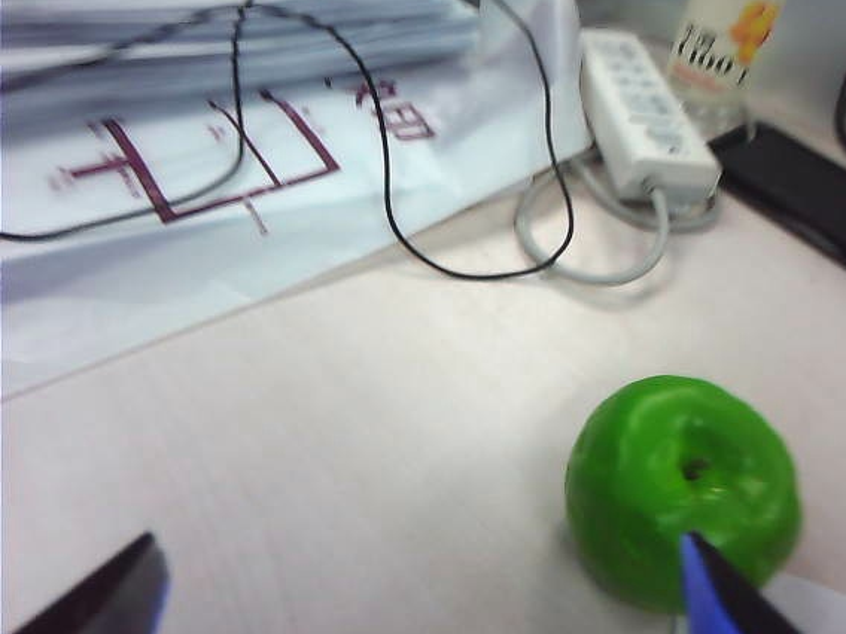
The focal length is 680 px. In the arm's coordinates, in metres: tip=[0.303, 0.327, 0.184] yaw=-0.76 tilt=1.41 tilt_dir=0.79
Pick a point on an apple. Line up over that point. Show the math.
Apple: pixel (672, 497)
Where the gripper would land: below the image
Offset right in the image ≈ 0.081 m
Offset up in the image ≈ 0.070 m
Image right, in the arm's axes = (cos(yaw), sin(yaw)) = (cos(-0.76), sin(-0.76)) = (0.725, -0.689)
Image up, in the arm's axes = (-sin(yaw), cos(yaw)) = (0.689, 0.725)
Move = offset right × image right + offset up × image up = 0.081 × (0.725, -0.689) + 0.070 × (0.689, 0.725) = (0.107, -0.005) m
New position = tip + move = (0.303, 0.327) + (0.107, -0.005) = (0.410, 0.322) m
Distance to move = √(0.107² + (-0.005)²) = 0.107 m
Lined up before the move (within 0.02 m)? 0.107 ≥ 0.02, so no
